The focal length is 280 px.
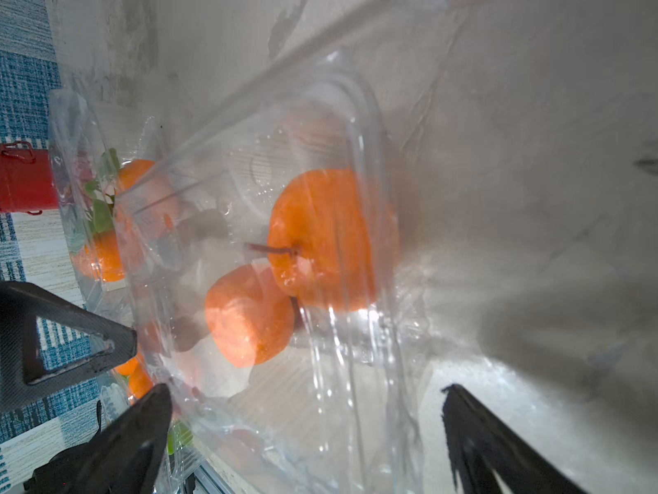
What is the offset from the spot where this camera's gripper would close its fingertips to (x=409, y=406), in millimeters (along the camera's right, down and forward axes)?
(46, 24, 46)

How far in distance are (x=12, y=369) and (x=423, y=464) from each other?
0.227 m

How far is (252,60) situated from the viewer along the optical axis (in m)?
0.165

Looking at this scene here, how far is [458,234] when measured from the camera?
0.114 metres

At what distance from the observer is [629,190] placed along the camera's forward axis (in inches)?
3.37

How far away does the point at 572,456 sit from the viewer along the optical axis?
10.5 centimetres

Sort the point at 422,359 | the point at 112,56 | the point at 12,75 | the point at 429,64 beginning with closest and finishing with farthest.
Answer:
1. the point at 429,64
2. the point at 422,359
3. the point at 112,56
4. the point at 12,75

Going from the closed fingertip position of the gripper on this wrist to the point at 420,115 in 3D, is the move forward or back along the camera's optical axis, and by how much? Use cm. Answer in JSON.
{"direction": "forward", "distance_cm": 2.0}

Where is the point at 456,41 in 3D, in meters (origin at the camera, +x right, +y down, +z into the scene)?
(0.046, -0.069, 0.103)

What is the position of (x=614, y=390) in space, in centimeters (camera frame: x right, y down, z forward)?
(9.0, 4.2, 9.6)

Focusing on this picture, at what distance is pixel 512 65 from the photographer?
0.095 meters

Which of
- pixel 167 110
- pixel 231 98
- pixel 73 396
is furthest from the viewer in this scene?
pixel 73 396

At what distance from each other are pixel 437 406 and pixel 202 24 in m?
0.264

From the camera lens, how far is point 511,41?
0.095m

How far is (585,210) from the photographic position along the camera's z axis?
0.092 m

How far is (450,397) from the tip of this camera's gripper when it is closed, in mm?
47

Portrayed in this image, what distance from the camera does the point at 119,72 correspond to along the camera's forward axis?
292mm

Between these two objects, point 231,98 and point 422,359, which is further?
point 231,98

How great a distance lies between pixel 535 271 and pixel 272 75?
6.10 inches

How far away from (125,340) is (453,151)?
0.203 meters

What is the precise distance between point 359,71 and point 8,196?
547mm

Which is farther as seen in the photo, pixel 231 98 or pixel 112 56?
pixel 112 56

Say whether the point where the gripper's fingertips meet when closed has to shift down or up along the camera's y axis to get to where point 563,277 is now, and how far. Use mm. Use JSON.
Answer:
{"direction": "up", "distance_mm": 40}

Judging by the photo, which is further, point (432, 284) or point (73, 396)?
point (73, 396)

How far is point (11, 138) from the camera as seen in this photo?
1.550 feet

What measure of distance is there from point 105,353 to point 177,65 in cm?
20.9

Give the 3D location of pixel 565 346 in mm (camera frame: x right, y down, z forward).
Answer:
(80, 31, 101)
